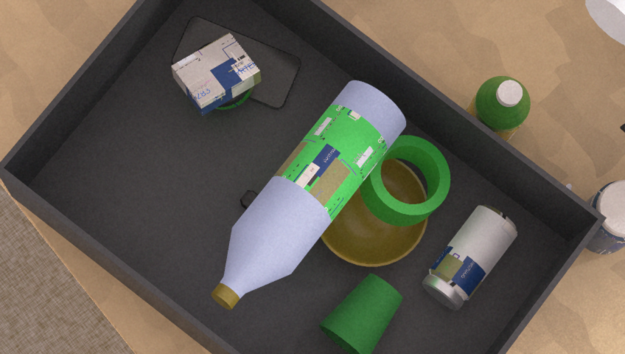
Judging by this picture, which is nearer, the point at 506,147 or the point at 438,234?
the point at 506,147

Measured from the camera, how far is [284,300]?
207.2 centimetres

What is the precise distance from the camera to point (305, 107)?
212.5 centimetres

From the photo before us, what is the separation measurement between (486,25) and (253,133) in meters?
0.34

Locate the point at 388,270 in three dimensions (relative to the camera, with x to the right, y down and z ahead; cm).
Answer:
(9.7, 11.8, 208.8)

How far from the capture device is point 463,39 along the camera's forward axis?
2159mm

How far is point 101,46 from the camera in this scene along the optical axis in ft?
6.41

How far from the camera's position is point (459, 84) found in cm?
214.6

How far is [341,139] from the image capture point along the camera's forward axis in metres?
1.94

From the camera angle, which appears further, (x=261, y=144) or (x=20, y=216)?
(x=20, y=216)

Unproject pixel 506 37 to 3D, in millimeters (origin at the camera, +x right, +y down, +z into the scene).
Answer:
(255, -183, 2163)

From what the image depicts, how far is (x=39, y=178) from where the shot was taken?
2085 mm

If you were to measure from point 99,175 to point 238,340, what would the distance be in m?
0.27

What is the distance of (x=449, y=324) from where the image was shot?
2.08m

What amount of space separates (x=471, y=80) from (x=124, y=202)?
0.48m

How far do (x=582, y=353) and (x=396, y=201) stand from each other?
318mm
